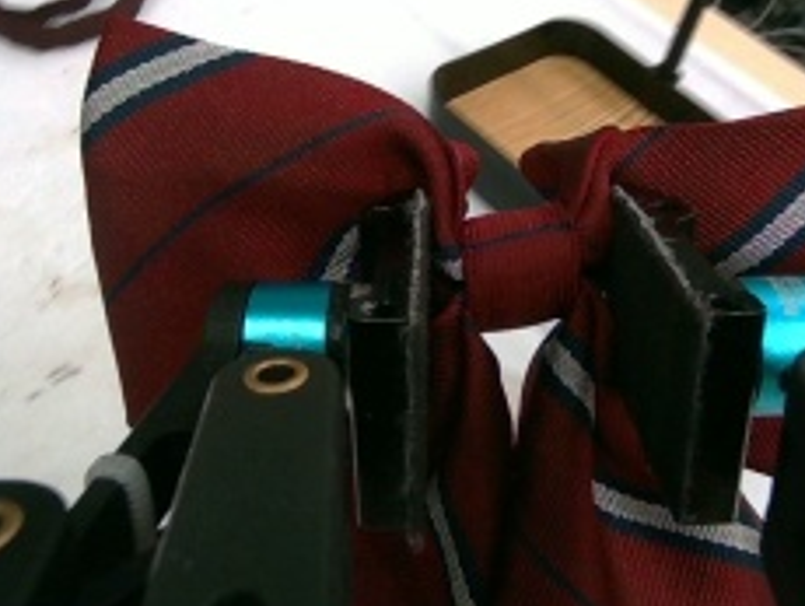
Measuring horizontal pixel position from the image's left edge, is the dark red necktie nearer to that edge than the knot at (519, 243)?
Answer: yes
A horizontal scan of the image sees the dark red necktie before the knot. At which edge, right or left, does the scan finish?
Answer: right
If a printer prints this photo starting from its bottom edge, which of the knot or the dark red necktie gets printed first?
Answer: the knot
